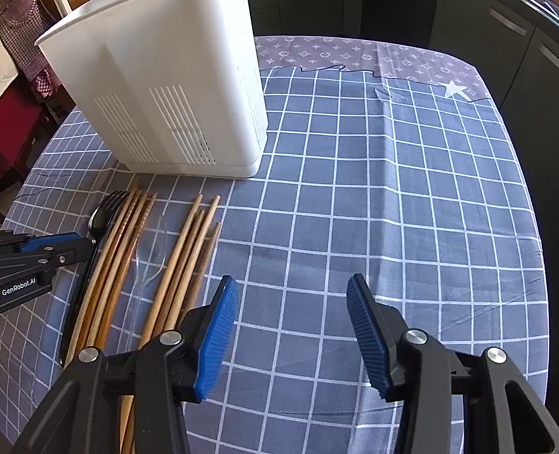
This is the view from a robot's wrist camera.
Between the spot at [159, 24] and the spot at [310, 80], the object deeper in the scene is the spot at [310, 80].
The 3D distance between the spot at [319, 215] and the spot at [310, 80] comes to 17 centimeters.
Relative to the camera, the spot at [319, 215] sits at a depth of 20 centimeters.
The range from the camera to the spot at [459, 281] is 17 centimeters.
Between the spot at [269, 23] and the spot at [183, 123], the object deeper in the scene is the spot at [269, 23].
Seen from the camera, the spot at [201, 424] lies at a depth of 14 centimeters.
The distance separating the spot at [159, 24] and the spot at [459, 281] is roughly 24 centimeters.
